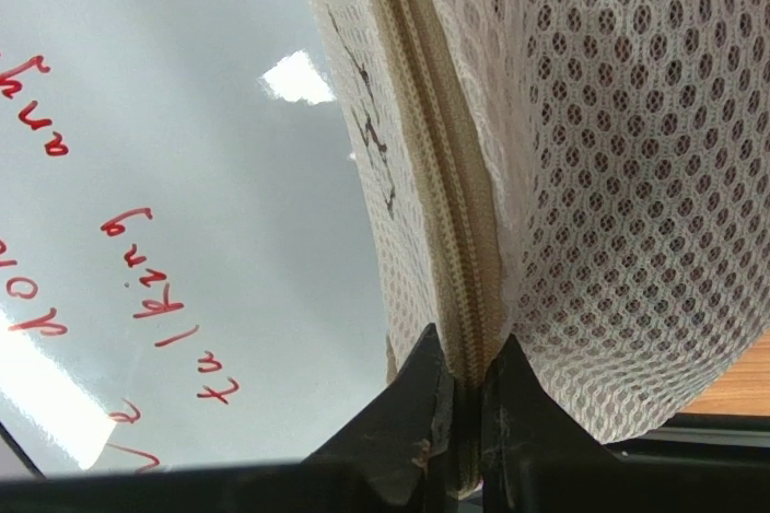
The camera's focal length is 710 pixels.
Could you work out how far sideways the hand needs to shift to line up with the bag @ 664,47? -> right: 29 mm
How far forward until the jaws are level with the bag @ 664,47? -> 11 mm
